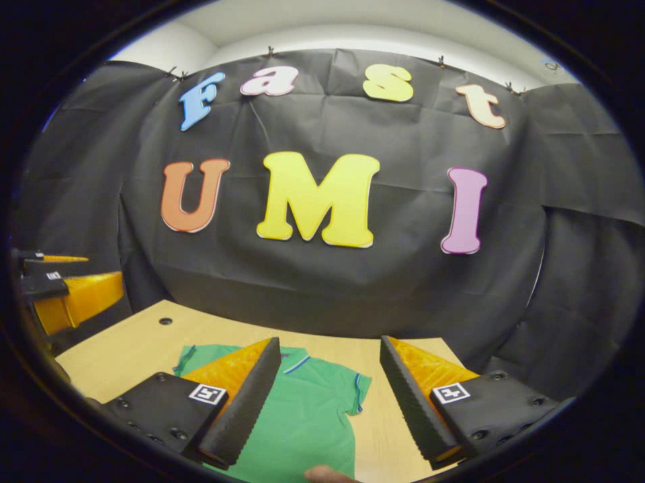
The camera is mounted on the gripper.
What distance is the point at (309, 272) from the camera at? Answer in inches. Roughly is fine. 25 inches
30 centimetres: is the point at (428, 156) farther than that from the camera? Yep
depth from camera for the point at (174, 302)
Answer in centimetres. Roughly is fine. 73 centimetres
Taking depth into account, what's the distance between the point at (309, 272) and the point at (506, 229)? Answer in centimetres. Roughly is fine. 70 centimetres
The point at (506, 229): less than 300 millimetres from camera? Nope
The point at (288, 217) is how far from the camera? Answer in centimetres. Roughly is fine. 65 centimetres
